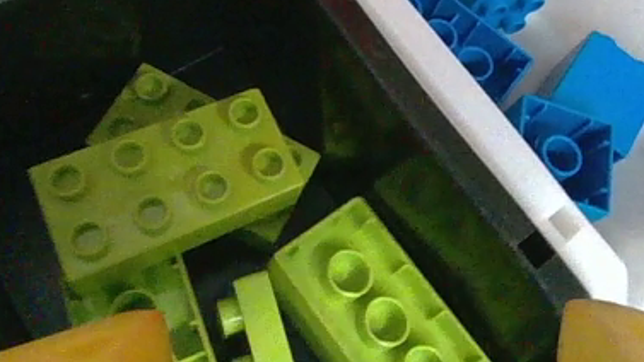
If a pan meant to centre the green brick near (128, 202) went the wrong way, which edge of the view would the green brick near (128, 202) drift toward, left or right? left
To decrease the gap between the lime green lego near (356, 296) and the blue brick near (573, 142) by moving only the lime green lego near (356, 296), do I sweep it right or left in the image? right
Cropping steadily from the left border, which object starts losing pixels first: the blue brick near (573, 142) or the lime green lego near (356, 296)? the lime green lego
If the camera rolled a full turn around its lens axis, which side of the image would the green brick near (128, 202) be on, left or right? left
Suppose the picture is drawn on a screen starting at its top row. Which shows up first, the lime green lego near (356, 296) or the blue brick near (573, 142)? the blue brick
